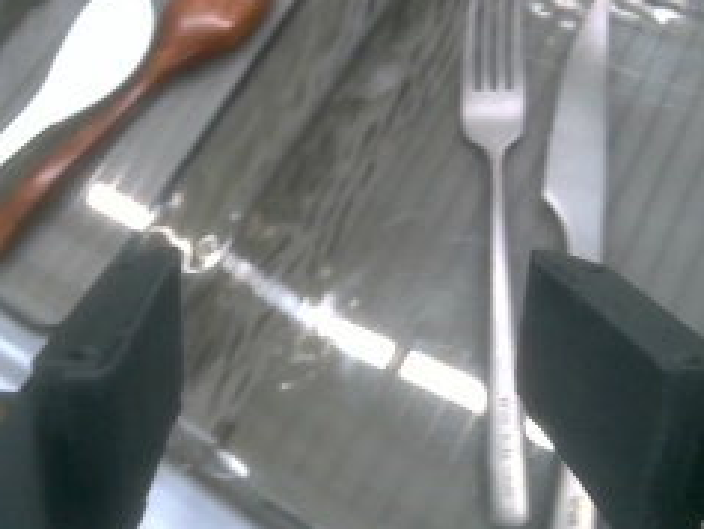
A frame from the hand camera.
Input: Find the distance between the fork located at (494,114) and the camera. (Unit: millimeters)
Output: 255 millimeters.
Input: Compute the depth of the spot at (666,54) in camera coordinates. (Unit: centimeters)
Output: 26.4 centimeters.
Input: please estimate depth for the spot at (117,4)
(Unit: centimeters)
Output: 27.0 centimeters.
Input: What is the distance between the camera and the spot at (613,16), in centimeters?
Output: 27.4 centimeters.
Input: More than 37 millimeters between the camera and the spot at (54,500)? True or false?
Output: True.
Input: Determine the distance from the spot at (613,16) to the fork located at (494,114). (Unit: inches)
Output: 2.8 inches.
